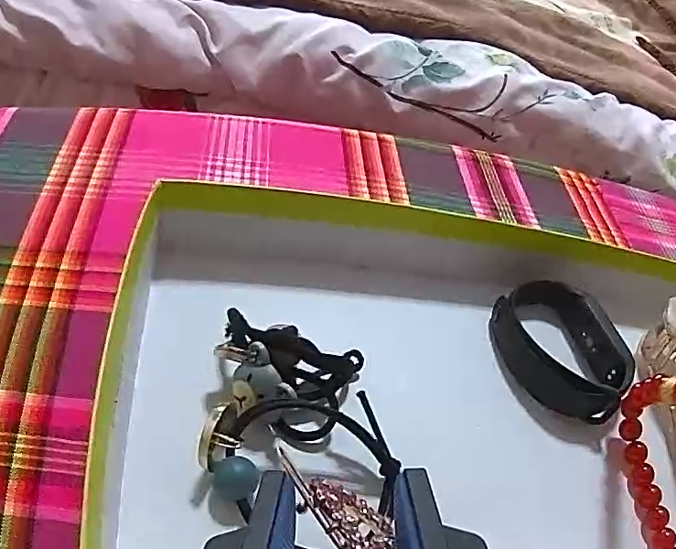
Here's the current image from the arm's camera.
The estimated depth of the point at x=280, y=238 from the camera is 214 millimetres.
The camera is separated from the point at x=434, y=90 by 547 millimetres.
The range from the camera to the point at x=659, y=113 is 725 millimetres.
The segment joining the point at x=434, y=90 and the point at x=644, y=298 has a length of 358 millimetres.
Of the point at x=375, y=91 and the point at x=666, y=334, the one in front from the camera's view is the point at x=666, y=334.
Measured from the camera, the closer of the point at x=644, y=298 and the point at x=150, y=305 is the point at x=150, y=305.
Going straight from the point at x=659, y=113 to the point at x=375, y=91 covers 484 millimetres.
